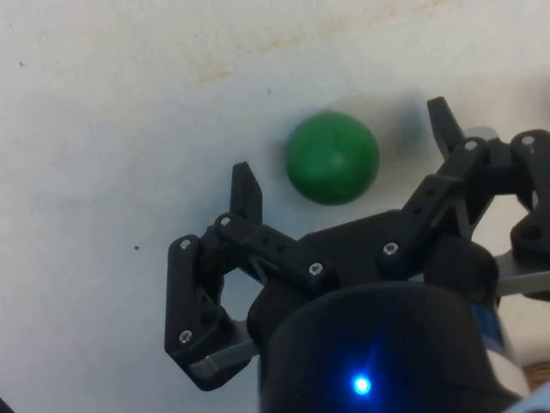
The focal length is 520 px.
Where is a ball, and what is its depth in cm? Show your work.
Location: (333, 157)
Edge pixels: (291, 133), (372, 183)
Size in the image = sqrt((372 - 291)**2 + (183 - 133)**2) = 95 px
Actual size ~ 4.3 cm
Depth = focal length * actual size / size in the image = 520 * 4.3 / 95 = 23.5 cm
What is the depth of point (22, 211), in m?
0.296
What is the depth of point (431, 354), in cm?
10.5
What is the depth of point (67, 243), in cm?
30.7
